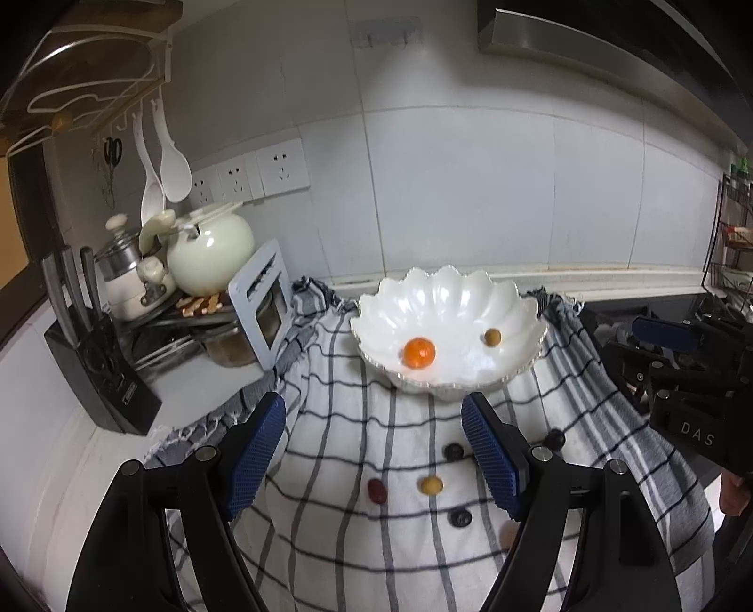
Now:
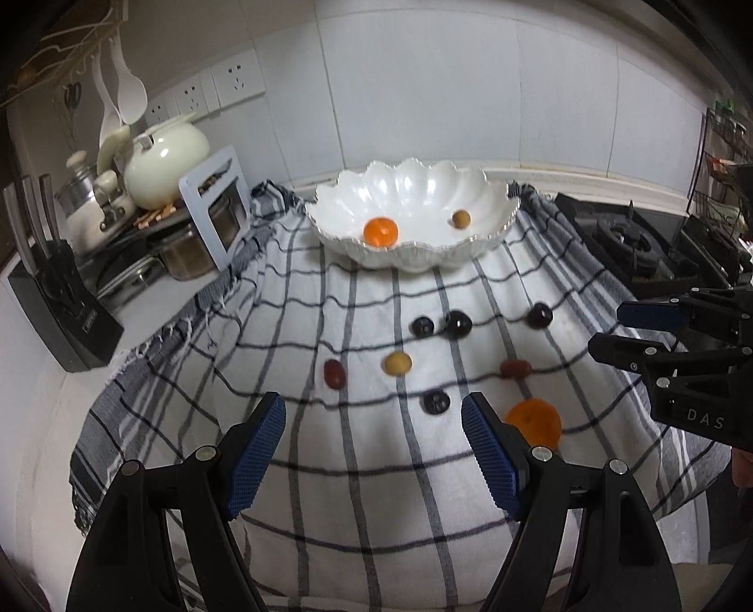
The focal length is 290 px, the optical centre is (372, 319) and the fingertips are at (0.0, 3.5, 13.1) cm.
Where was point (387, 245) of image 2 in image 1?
[425, 367]
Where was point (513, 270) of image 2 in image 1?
[536, 394]
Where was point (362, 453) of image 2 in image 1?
[397, 556]
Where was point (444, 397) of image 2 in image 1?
[467, 514]
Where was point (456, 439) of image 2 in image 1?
[474, 546]
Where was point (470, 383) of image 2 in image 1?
[489, 501]
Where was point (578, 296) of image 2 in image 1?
[590, 417]
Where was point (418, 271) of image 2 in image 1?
[452, 399]
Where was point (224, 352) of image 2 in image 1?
[275, 460]
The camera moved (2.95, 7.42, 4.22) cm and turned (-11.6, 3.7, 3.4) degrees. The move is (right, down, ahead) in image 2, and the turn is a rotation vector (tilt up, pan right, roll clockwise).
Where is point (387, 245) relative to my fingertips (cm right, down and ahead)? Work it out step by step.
In image 1: (425, 367)
Lens distortion: small
Without the rotation = (425, 367) rotated by (11.6, -3.7, -3.4) degrees = (406, 305)
Disparity in y = 305 - 245 = 60 px
Pixels from centre = 305 - 319 = -14 px
Depth = (focal length * move down - pixels from centre * move ahead) / disparity = (290 * 7.42 - (-14) * 4.22) / 60 = (2151.8 - (-59.08)) / 60 = 2210.88 / 60 = 36.8 cm
Right of the camera ≈ 1.8 cm
Down from the camera ≈ -9.6 cm
From the fingertips = (right, down, depth) - fingertips = (1.8, -9.6, 36.8) - (0.0, 3.5, 13.1) = (1.8, -13.1, 23.7) cm
Would closing now pinch that exact spot? no
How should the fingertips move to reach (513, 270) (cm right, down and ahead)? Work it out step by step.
In image 1: (536, 394)
Lens distortion: too large to triangulate
Depth ≈ 31.4 cm
Right of the camera ≈ 16.8 cm
Down from the camera ≈ -5.8 cm
From the fingertips = (right, down, depth) - fingertips = (16.8, -5.8, 31.4) - (0.0, 3.5, 13.1) = (16.8, -9.3, 18.3) cm
Would closing now pinch that exact spot? no
